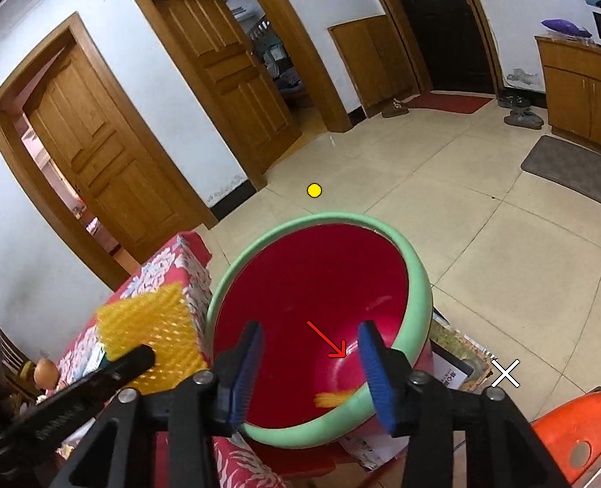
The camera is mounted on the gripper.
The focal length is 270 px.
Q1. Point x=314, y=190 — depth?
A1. roughly 1555mm

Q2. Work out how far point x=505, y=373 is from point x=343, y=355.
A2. roughly 449mm

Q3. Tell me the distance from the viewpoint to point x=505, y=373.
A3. roughly 451mm

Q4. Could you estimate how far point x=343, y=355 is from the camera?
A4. roughly 414mm

